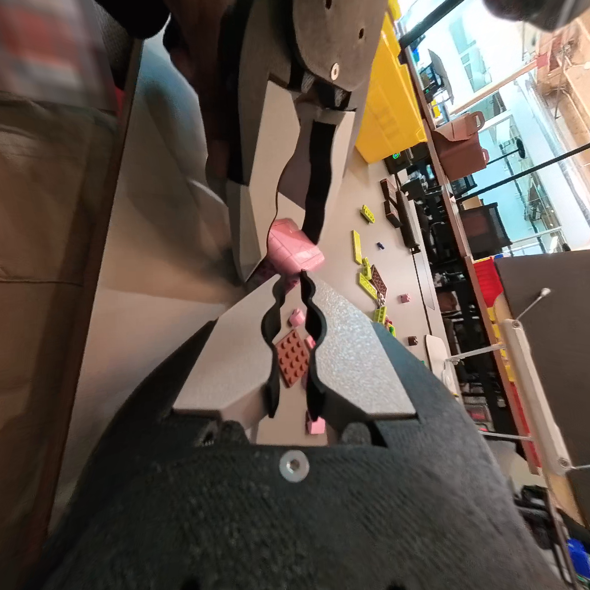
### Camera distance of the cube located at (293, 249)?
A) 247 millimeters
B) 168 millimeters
B

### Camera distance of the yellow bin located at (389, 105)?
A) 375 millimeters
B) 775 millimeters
A

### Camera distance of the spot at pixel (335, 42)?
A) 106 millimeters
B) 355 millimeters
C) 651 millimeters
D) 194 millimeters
A

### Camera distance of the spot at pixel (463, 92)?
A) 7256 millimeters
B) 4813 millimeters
B

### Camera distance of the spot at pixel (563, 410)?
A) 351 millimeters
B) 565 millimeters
A

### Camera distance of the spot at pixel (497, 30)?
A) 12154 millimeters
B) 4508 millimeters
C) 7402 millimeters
B

